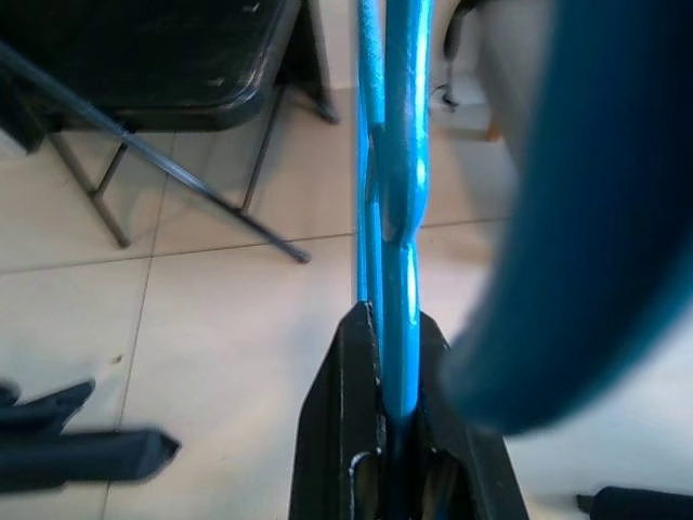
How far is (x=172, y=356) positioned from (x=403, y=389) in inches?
34.03

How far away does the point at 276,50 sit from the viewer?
32.27 inches

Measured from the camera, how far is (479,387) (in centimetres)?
7.0

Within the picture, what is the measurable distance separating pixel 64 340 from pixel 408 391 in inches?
39.49

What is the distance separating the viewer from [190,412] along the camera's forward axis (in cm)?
79.9

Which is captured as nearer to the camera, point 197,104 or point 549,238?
point 549,238

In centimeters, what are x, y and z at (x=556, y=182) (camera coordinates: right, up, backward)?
(3.0, 1.0, -6.2)

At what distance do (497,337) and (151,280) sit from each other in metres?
0.956

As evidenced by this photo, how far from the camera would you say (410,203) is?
6.7cm

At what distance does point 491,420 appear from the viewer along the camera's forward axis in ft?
0.229

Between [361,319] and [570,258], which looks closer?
[570,258]

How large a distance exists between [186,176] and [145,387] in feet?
1.346

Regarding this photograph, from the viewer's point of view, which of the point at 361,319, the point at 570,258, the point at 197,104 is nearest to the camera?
the point at 570,258

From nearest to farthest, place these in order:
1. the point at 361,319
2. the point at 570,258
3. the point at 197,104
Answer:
the point at 570,258 < the point at 361,319 < the point at 197,104

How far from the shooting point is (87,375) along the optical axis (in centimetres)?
84.1

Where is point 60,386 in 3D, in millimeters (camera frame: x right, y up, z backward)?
(-553, -266, -833)

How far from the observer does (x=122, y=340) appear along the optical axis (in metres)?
0.869

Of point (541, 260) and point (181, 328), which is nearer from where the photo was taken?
point (541, 260)

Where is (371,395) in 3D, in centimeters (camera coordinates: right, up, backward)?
(0.4, -2.4, -7.0)

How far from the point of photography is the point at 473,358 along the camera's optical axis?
0.236ft

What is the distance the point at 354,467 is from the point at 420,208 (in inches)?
1.56

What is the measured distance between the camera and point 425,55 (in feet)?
0.210
